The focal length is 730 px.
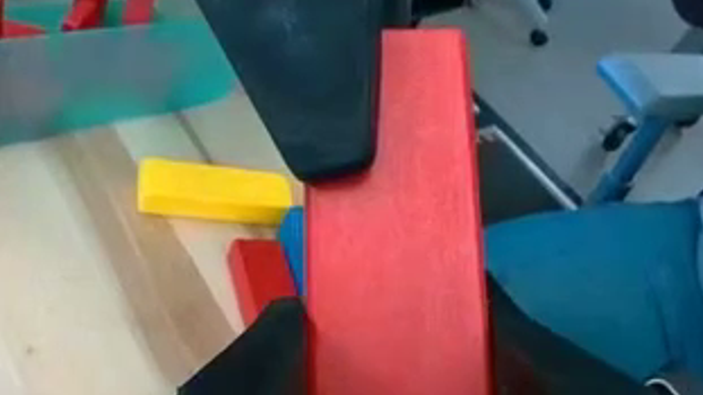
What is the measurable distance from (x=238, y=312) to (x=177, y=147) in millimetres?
109

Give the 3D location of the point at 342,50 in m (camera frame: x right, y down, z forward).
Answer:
(-0.001, -0.020, 0.099)

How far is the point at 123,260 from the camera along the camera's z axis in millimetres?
325

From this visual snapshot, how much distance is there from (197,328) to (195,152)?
11.5cm

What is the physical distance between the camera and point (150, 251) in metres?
0.334

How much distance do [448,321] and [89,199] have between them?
280 mm

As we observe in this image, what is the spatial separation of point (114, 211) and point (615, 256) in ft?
2.010

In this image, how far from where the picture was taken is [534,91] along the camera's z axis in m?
2.299

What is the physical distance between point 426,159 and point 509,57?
7.860ft

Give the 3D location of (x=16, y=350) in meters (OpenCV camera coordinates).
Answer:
(-0.129, 0.059, 0.274)

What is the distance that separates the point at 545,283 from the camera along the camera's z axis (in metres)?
0.776

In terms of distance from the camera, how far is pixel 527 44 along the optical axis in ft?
8.226

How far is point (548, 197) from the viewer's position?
1924 mm

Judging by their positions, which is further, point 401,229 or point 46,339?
point 46,339

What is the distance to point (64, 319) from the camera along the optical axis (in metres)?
0.292

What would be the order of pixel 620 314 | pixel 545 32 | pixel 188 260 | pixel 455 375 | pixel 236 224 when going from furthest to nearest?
pixel 545 32, pixel 620 314, pixel 236 224, pixel 188 260, pixel 455 375

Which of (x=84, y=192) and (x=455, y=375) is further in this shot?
(x=84, y=192)

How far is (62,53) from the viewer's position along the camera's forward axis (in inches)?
12.58

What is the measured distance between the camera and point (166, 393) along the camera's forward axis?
288 millimetres

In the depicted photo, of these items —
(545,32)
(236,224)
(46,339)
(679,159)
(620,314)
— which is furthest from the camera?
(545,32)

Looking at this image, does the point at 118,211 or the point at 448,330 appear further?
the point at 118,211

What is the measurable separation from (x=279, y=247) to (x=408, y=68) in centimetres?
24.7

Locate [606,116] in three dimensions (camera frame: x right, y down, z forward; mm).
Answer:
(805, -258, 2351)
